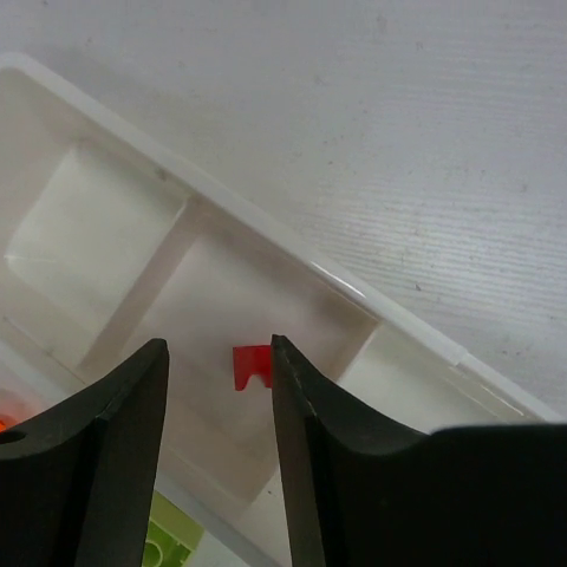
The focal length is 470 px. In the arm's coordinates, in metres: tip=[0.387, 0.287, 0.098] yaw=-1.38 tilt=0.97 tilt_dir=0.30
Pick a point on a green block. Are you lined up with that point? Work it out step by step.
Green block: at (174, 536)
Spot straight below the gripper: (247, 341)
Error right in the image ≈ -0.031 m
Error up in the image ≈ -0.083 m
Image right, in the arm's axes = (cos(yaw), sin(yaw)) = (cos(-1.38), sin(-1.38)) = (0.190, -0.982)
Image up, in the arm's axes = (-sin(yaw), cos(yaw)) = (0.982, 0.190)
Move = error right * image right + error up * image up = -0.031 * (0.190, -0.982) + (-0.083) * (0.982, 0.190) = (-0.087, 0.015) m
Goal = tip + move = (0.387, 0.287) + (-0.087, 0.015) = (0.300, 0.302) m
Distance to move = sqrt((-0.087)^2 + 0.015^2) = 0.088 m
Lined up (within 0.02 m)? 0.088 >= 0.02, so no
